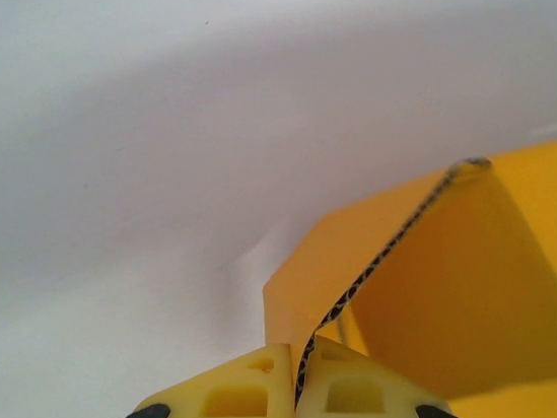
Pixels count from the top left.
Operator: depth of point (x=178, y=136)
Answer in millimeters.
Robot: Roughly 183 mm from the viewpoint.
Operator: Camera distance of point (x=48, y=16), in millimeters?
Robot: I'd say 177 mm.
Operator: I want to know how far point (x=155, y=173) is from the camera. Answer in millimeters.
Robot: 179 mm or so.
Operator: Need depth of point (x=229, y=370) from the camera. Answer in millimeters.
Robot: I'd say 76 mm.
